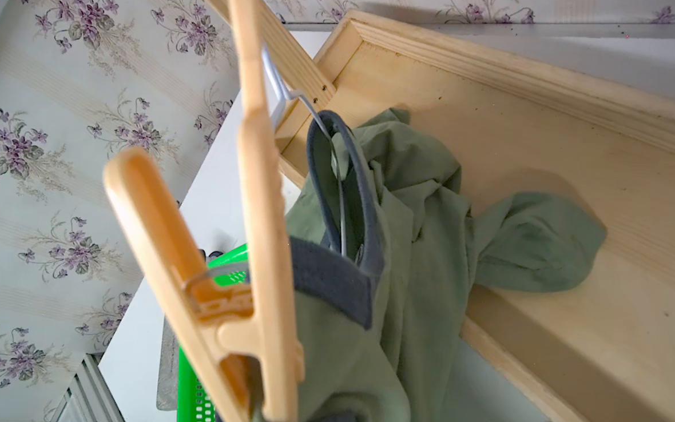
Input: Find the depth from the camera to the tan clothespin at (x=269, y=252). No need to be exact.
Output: From where the picture was taken, the tan clothespin at (x=269, y=252) is about 6 cm away.
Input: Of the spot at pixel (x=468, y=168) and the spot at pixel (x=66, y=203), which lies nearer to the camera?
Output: Depth-wise, of the spot at pixel (x=468, y=168) and the spot at pixel (x=66, y=203), the nearer is the spot at pixel (x=468, y=168).
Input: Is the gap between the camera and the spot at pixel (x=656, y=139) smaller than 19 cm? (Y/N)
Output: N
